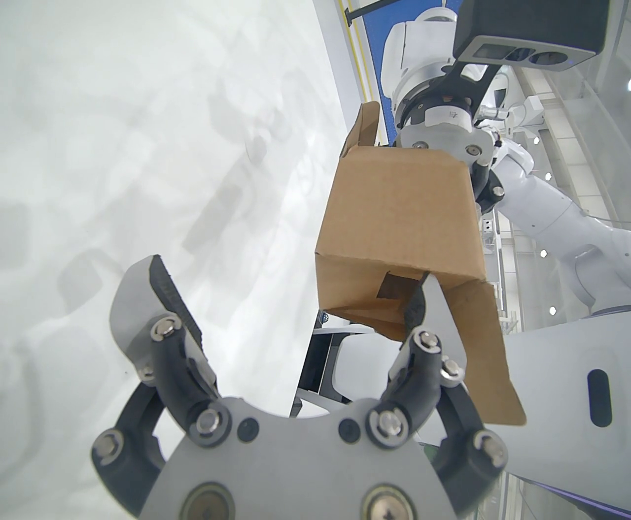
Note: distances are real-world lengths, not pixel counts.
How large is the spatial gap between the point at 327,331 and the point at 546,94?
20.052ft

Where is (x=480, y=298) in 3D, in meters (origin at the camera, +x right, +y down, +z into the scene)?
(0.081, 0.016, 0.104)

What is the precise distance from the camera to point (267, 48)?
0.929 feet

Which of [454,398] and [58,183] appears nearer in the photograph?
[454,398]

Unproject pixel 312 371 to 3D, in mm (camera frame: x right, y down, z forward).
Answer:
(33, 338, 739)

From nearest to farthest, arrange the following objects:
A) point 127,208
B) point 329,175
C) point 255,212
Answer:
point 127,208, point 255,212, point 329,175

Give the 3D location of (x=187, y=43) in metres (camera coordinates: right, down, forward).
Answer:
(-0.098, -0.191, 0.190)

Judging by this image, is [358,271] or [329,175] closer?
[358,271]

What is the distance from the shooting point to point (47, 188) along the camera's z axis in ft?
0.399

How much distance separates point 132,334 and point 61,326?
99 millimetres

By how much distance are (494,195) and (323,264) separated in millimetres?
141

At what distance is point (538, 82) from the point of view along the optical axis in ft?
12.516

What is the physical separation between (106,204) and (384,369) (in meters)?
0.520

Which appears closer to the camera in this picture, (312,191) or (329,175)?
(312,191)

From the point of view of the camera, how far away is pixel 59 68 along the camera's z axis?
4.69 inches

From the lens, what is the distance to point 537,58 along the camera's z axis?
108 millimetres

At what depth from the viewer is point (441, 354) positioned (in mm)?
81

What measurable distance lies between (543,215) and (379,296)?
1.548 feet

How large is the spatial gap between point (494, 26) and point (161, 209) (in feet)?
0.750

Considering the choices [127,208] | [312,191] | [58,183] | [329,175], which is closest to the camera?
[58,183]

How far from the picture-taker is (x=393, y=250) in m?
0.116

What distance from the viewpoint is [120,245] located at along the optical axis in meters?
0.157

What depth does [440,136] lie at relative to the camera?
0.581ft
